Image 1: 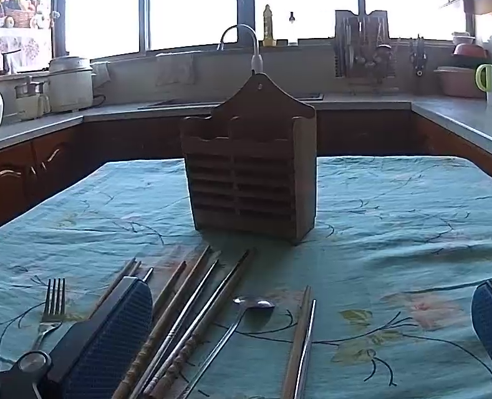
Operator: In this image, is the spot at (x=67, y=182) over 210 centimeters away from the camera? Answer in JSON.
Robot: {"answer": false}
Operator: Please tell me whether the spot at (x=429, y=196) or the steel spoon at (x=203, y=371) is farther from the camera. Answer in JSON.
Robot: {"answer": "spot at (x=429, y=196)"}
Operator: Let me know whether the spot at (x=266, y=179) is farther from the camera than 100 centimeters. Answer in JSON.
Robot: {"answer": false}
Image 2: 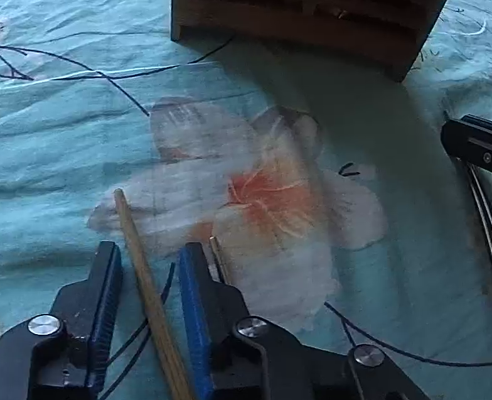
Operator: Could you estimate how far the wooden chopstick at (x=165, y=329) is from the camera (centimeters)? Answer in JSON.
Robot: {"answer_cm": 11.6}
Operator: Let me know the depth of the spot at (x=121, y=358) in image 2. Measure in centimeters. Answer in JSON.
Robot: {"answer_cm": 10.8}
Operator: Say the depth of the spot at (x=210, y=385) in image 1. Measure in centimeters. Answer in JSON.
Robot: {"answer_cm": 23.1}
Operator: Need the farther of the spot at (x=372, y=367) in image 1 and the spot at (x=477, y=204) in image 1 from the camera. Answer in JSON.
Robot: {"answer": "spot at (x=477, y=204) in image 1"}
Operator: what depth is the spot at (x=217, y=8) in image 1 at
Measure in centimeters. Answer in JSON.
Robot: {"answer_cm": 205.8}
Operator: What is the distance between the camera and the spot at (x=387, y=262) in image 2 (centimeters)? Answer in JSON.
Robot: {"answer_cm": 14.7}
